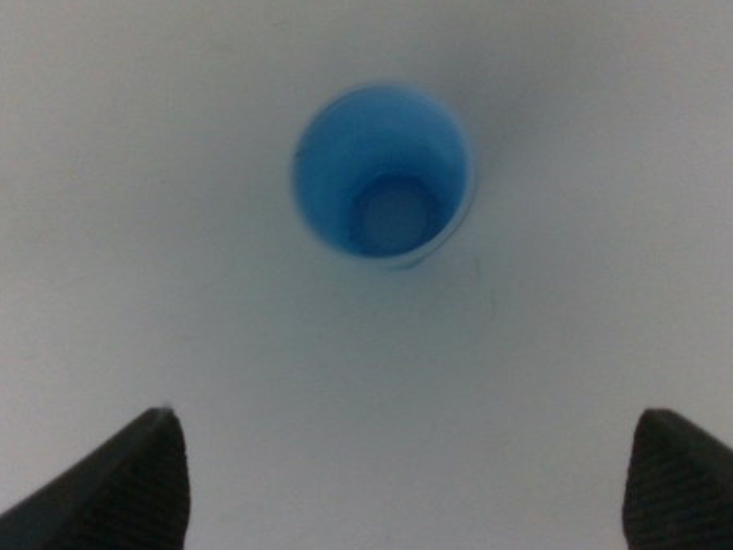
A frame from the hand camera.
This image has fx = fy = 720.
range to the cup seen at <383, 174> = 0.342 m
pixel <40, 537> compared to pixel <687, 253>, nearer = pixel <40, 537>
range to pixel <563, 406> = 0.321 m
measured distance pixel <696, 319> to the cup seen at <383, 174> = 0.153 m
real distance pixel <687, 253> to pixel <563, 406> = 0.088 m
camera-nearest of pixel <696, 319> and pixel <126, 126> = pixel <696, 319>
pixel <272, 515> range from camera = 0.326 m
